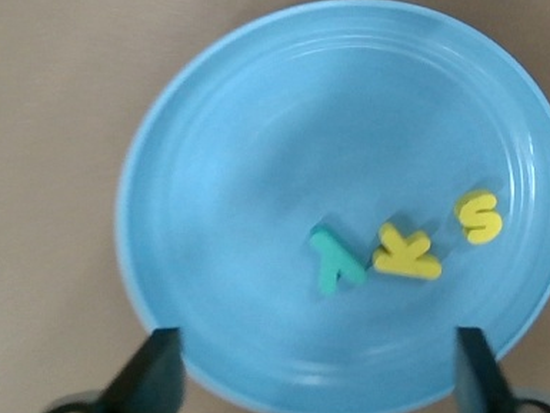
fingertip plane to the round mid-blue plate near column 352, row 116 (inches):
3.5
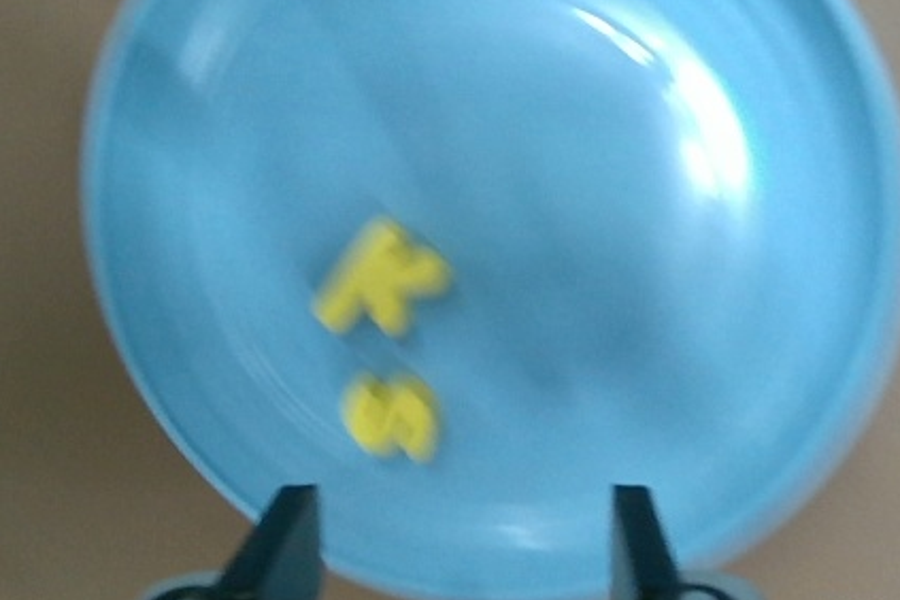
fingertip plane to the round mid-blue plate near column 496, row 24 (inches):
1.9
